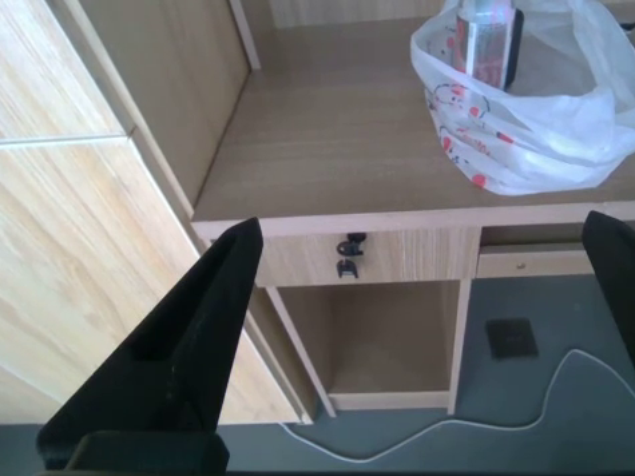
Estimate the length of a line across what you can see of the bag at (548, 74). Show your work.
Real span ≈ 23.2 cm
Endpoints: (443, 146), (619, 26)
Span in the image = √((619 − 443)² + (146 − 26)²) = 213 px
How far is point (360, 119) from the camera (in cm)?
54.3
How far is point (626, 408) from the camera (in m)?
0.967
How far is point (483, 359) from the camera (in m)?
1.040
